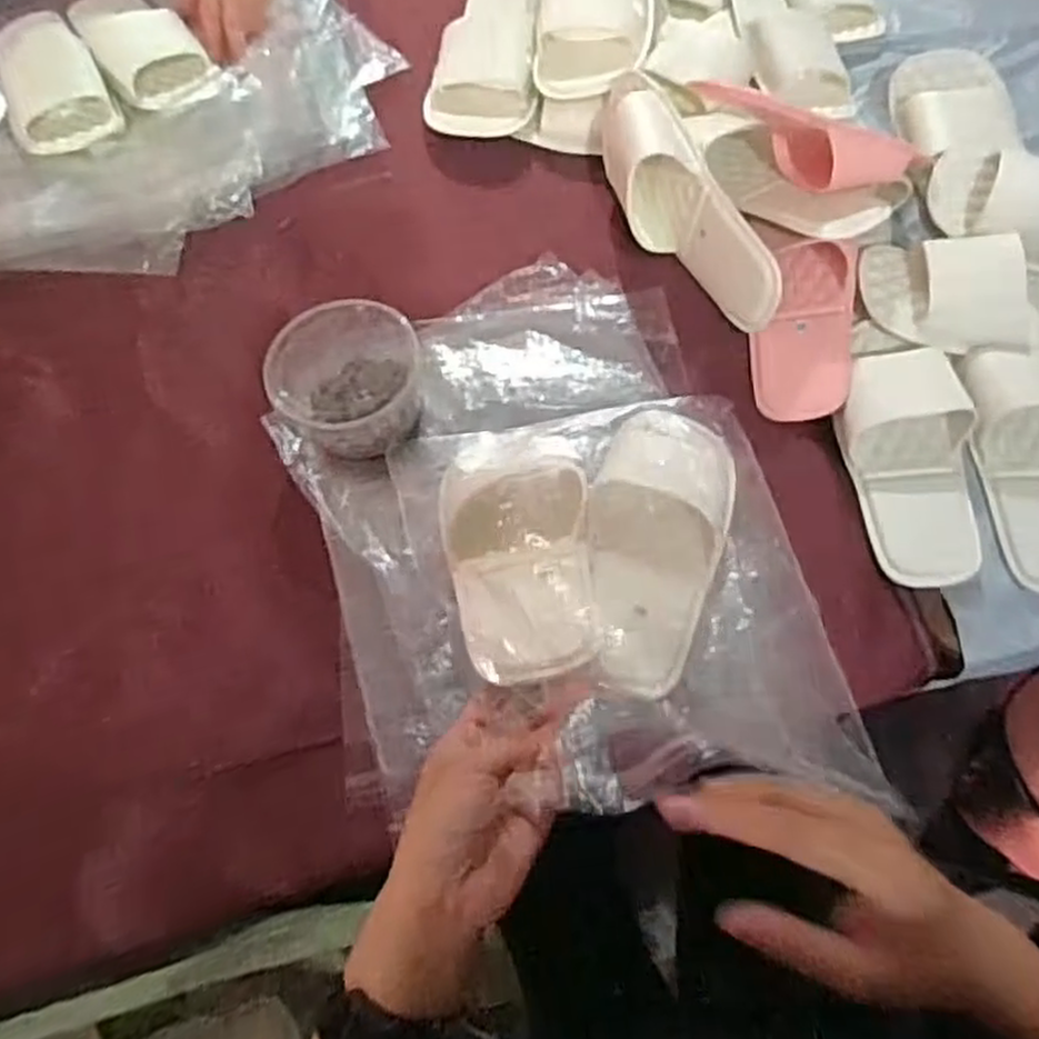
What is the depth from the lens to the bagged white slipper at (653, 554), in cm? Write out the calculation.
Opposite edges: (694, 420), (606, 683)
Real size across the view ≈ 20.3 cm
Size in pixels = √((694 − 606)² + (683 − 420)²) = 277 px
Focal length ≈ 850 px
Depth = focal length × real size ÷ size in pixels = 850 × 20.3 ÷ 277 = 62.3 cm
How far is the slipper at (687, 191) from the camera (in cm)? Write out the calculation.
Opposite edges: (608, 95), (765, 327)
Real size across the view ≈ 24.8 cm
Size in pixels = √((765 − 608)² + (327 − 95)²) = 280 px
Depth = focal length × real size ÷ size in pixels = 850 × 24.8 ÷ 280 = 75.3 cm
